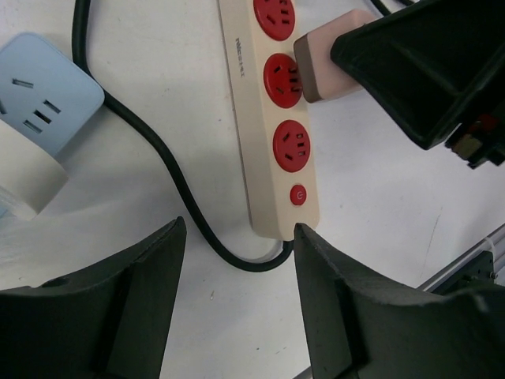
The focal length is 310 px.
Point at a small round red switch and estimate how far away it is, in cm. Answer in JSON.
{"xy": [297, 194], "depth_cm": 22.3}
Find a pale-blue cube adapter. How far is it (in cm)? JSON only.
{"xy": [39, 95], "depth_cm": 14.2}
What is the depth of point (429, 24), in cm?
13.0
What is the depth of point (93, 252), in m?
0.182
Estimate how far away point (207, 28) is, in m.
0.213
